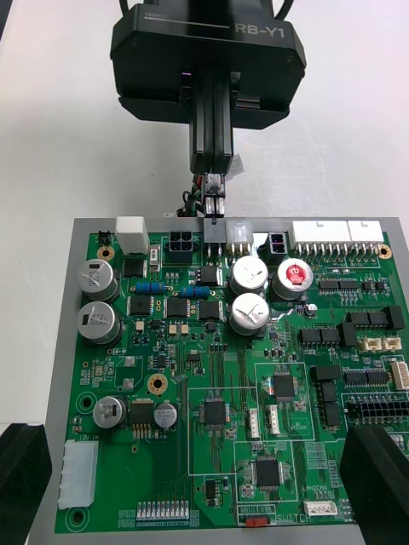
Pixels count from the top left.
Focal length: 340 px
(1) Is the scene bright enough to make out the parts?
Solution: Yes, the scene is brightly and fairly evenly lit, so the larger parts are easy to make out.
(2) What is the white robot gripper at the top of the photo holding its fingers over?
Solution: The gripper at the top is actually black, and its fingers are at the top edge of the circuit board.
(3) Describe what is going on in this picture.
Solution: A black robot gripper reaches down toward connectors along the edge of a populated circuit board. The board lies on a grey plate on a pale work surface, and dark gripper fingers show at the lower left and right edges.
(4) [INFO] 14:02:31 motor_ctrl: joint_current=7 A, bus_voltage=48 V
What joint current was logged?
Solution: 7 A
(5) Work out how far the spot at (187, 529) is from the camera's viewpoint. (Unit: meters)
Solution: About 0.137 metres
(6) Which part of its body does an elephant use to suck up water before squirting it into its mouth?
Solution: An elephant uses its trunk to suck up water.
